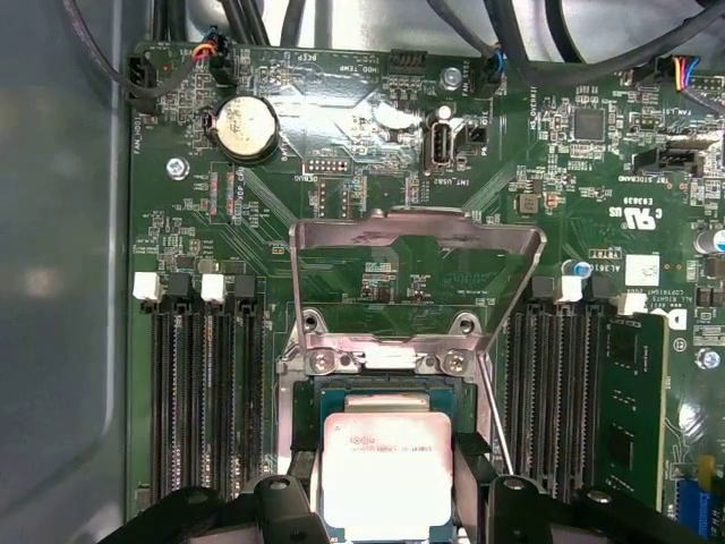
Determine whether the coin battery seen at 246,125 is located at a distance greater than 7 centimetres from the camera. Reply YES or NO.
YES
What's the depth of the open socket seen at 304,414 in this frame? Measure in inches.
6.2
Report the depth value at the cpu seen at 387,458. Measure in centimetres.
14.5
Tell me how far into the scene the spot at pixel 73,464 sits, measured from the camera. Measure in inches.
5.1
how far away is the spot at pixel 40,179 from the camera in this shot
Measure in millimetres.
112
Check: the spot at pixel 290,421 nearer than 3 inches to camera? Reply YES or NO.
NO
